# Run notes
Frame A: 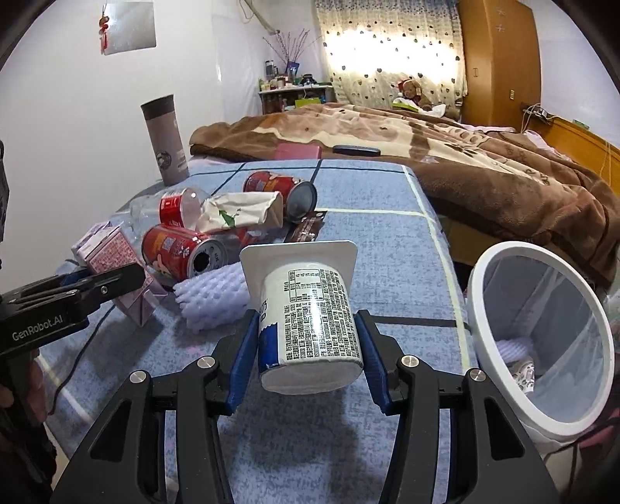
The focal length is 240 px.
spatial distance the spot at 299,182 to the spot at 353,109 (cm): 150
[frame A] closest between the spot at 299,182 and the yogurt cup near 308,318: yogurt cup near 308,318
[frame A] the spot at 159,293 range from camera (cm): 15
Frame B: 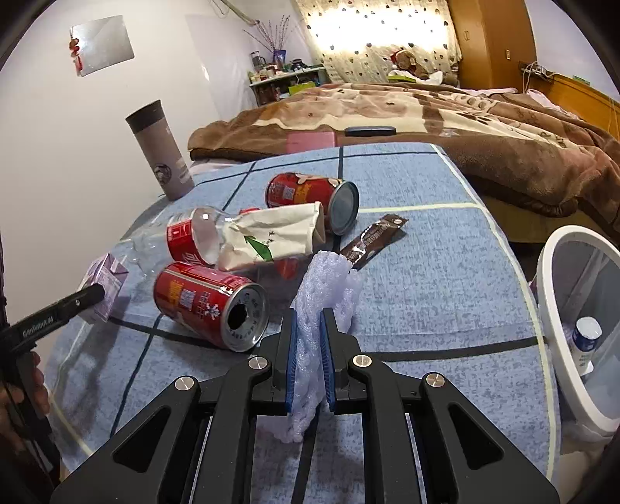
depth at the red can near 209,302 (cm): 13
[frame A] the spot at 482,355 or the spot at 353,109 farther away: spot at 353,109
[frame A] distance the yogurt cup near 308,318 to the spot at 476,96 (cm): 251
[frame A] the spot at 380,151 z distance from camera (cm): 65
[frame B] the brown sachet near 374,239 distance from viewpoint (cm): 20
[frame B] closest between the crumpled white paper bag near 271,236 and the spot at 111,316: crumpled white paper bag near 271,236
